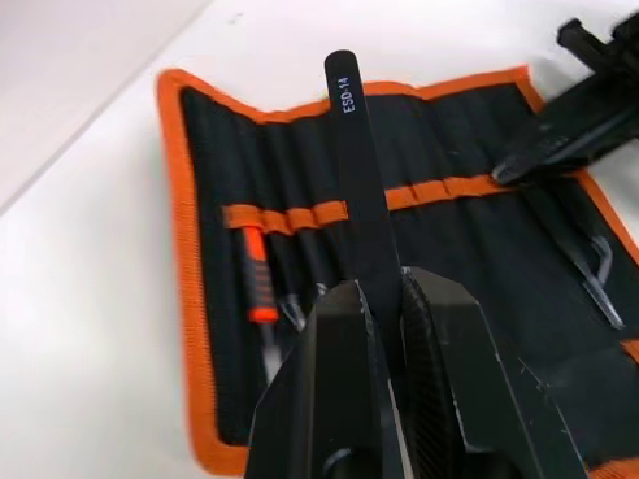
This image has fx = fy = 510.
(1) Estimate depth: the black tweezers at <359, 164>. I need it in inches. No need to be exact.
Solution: 5in
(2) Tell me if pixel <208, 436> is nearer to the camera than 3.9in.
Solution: no
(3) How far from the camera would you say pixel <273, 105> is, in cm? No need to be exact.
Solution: 27cm
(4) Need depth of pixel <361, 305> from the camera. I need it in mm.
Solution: 79mm
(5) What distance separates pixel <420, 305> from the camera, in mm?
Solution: 78mm
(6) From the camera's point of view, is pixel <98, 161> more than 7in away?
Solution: yes
